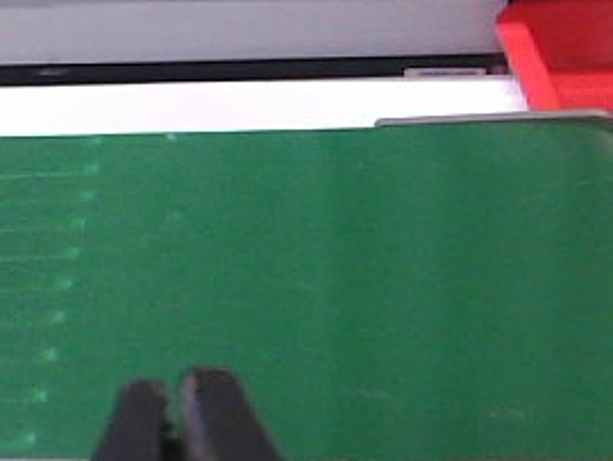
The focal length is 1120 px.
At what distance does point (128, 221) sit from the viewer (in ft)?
1.078

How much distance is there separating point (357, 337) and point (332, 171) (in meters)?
0.079

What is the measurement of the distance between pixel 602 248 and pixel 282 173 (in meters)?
0.095

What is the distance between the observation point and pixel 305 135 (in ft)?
1.208

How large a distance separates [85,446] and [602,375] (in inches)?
4.75

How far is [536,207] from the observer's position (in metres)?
0.334

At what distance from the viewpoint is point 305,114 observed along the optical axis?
20.65 inches

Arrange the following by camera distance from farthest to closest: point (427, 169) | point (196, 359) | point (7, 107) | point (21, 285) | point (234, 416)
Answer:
point (7, 107), point (427, 169), point (21, 285), point (196, 359), point (234, 416)

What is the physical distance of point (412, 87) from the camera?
54.6cm

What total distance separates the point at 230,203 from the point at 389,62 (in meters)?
0.250

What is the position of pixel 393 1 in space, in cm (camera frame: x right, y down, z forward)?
(4.2, -11.0, 53.8)

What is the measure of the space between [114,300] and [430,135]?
125mm

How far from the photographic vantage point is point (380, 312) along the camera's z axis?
0.294 meters

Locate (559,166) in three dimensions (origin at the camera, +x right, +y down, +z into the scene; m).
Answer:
(0.076, -0.020, 0.352)

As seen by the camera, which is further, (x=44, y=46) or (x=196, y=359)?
(x=44, y=46)

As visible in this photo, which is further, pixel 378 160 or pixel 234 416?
pixel 378 160

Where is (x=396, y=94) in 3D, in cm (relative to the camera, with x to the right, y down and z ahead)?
(4.3, -6.5, 54.0)

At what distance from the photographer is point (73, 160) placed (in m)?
0.358

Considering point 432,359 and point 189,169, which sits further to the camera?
point 189,169

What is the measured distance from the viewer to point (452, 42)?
558mm

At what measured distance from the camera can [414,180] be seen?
1.137ft

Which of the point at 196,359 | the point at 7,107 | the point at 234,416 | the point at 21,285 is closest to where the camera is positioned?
the point at 234,416

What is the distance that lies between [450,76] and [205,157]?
8.96 inches
